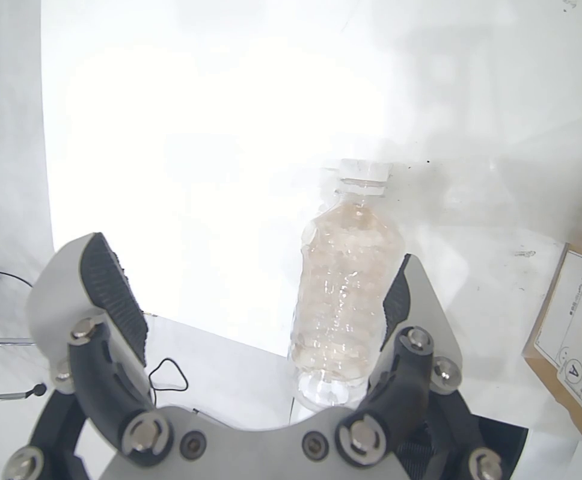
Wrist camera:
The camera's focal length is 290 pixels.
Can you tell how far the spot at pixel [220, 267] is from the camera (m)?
0.259 m from the camera.

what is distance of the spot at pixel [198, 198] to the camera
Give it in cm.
Around 24.4 cm.

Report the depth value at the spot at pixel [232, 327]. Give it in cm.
Roughly 27.5 cm.

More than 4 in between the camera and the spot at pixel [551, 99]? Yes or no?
yes

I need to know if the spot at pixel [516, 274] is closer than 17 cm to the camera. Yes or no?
no

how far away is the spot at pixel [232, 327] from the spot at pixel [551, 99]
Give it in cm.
I'd say 29.3 cm.

